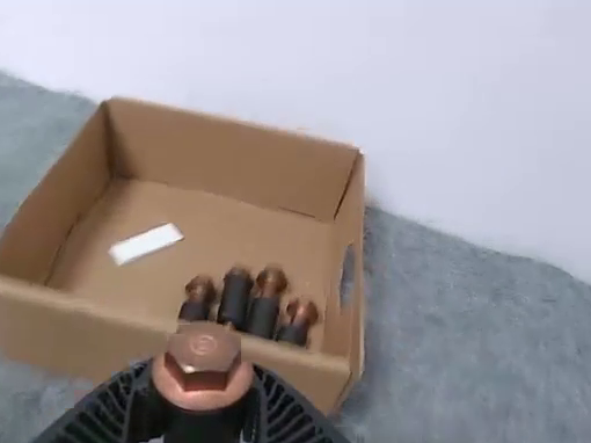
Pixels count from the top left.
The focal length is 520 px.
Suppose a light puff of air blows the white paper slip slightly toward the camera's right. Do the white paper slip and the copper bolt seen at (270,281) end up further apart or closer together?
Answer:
Closer together.
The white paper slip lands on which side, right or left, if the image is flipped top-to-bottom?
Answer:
Left.
